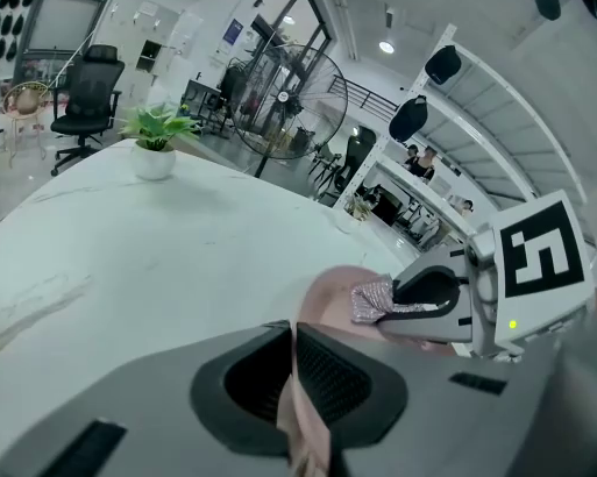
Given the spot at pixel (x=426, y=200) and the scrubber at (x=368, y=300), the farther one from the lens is the spot at pixel (x=426, y=200).
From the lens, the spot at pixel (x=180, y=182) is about 0.220 m away.
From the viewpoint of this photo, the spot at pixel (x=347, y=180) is 2.230 m away.
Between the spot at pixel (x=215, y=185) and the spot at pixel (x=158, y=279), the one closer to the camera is the spot at pixel (x=158, y=279).
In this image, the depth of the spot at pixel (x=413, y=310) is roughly 0.175 m.
